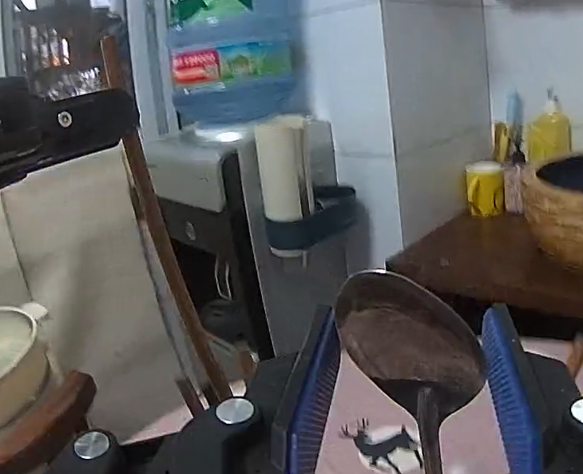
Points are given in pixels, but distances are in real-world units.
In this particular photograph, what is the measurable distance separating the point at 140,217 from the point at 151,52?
0.382 meters

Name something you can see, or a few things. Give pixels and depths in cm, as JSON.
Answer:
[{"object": "dark spoon", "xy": [409, 344], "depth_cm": 12.1}]

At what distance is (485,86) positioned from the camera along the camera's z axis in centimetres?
108.8

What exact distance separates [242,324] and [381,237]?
338 millimetres

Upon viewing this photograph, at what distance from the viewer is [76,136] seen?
149 millimetres

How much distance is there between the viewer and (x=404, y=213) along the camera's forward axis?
37.51 inches

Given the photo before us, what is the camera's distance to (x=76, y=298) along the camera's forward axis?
102.4 cm

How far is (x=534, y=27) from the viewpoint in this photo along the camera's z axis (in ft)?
3.150

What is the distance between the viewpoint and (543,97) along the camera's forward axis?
3.291ft

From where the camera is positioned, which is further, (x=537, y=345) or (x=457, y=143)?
(x=457, y=143)

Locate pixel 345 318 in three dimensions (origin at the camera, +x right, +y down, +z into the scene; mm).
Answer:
(13, 21, 125)

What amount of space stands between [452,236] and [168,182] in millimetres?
592

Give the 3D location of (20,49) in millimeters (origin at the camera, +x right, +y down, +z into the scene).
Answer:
(-628, -381, 917)

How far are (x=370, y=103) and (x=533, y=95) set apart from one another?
0.438 m

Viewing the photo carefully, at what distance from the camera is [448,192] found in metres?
1.040

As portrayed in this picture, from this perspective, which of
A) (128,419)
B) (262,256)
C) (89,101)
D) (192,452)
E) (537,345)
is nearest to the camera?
(192,452)

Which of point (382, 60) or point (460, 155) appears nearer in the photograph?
point (382, 60)

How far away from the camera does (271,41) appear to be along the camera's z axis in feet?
2.917
